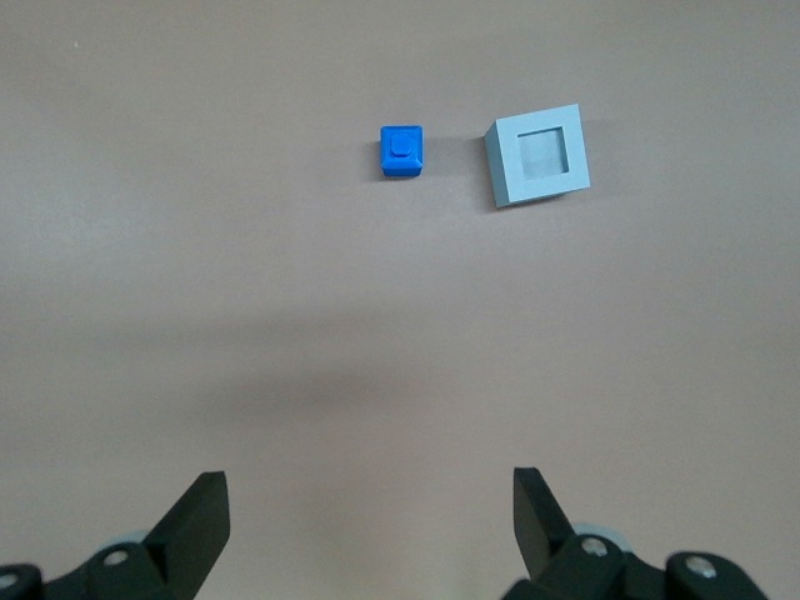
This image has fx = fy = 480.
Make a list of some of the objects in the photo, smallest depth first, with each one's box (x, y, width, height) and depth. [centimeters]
- blue toy block: [485, 105, 105, 103]; 52.5 cm
- blue toy block: [381, 125, 43, 53]; 53.4 cm

